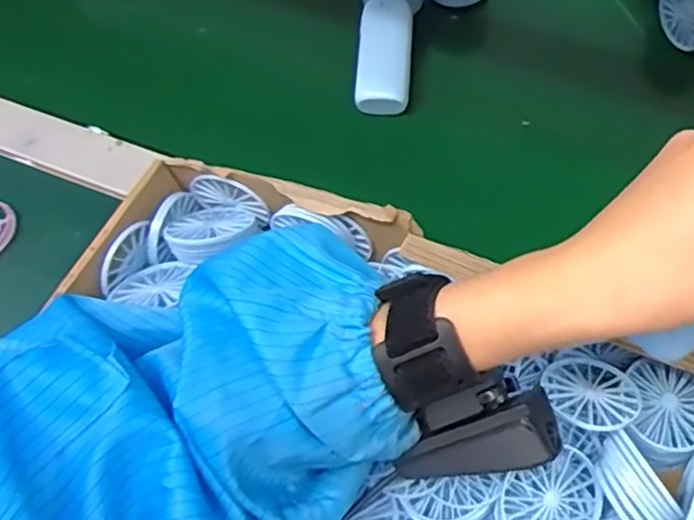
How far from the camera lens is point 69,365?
0.917ft

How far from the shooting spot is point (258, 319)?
0.270 meters

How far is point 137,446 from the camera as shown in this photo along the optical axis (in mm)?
271

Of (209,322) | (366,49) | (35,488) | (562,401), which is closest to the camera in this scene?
(35,488)

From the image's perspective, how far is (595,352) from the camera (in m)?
0.356

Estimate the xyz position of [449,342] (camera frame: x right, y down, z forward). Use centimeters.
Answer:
(4.0, 3.2, 25.9)

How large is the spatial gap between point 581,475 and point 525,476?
2.8 cm

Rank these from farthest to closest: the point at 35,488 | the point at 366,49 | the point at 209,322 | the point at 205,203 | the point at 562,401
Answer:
1. the point at 366,49
2. the point at 205,203
3. the point at 562,401
4. the point at 209,322
5. the point at 35,488

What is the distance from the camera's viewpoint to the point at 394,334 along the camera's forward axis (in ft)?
0.878

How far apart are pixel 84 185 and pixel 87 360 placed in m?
0.257

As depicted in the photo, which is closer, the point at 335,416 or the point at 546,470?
the point at 335,416

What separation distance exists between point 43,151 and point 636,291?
44.7 cm

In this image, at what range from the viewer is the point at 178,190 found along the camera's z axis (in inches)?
16.25

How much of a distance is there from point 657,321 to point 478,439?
0.091 metres

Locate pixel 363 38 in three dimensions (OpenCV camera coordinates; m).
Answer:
(0.013, -0.171, 0.508)

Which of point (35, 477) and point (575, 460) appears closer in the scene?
point (35, 477)

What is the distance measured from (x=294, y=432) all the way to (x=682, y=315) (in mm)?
153

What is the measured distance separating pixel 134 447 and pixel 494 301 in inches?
5.70

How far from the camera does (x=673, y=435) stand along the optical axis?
1.093 ft

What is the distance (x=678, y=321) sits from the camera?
0.756 ft

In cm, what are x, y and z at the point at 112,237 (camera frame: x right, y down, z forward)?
(-12.3, -1.3, 38.2)

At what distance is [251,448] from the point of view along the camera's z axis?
0.270m

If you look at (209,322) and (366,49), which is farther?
(366,49)
